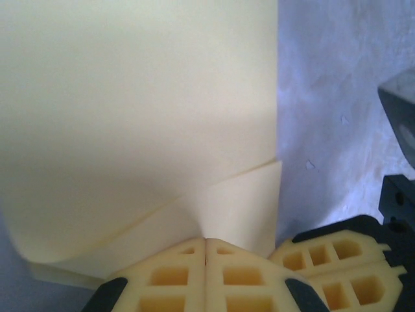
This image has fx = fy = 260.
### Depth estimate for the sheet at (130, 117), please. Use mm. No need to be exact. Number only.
69

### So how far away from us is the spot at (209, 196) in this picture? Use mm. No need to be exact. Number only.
93

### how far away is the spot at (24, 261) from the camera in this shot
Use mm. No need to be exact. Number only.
57

